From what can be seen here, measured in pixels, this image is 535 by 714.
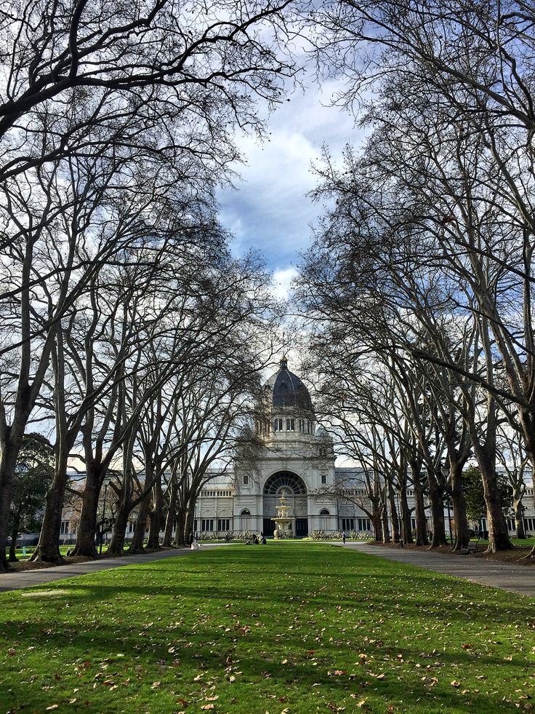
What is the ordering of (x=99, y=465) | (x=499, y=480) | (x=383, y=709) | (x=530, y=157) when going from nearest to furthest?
(x=383, y=709) → (x=530, y=157) → (x=99, y=465) → (x=499, y=480)

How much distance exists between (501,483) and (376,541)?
17643mm

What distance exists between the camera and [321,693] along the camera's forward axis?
5543mm

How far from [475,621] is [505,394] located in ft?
28.6

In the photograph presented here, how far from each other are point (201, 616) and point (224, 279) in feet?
53.9

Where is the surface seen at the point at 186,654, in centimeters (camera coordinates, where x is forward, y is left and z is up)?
(721, 95, -350)

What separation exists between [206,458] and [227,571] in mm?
21925

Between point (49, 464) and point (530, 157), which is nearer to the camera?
point (530, 157)

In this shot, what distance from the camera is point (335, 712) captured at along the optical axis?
505 centimetres

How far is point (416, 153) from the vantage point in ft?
50.4

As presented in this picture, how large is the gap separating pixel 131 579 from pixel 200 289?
886cm

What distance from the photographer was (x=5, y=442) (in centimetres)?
1859

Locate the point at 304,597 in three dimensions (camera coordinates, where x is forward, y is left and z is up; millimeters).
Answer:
(12539, -751, -4925)

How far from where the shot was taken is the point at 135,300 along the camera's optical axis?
2350cm

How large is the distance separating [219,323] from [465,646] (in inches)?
846

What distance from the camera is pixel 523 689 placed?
5.61 metres

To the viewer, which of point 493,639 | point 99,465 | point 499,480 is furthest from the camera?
point 499,480

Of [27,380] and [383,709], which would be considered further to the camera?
[27,380]

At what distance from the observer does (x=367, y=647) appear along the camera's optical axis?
7426 millimetres

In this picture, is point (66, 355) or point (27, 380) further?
point (66, 355)

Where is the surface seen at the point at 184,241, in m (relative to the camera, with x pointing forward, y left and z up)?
(16.98, 2.31, 3.20)

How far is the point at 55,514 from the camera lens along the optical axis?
23688 millimetres

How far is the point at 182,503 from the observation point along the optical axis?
151 ft
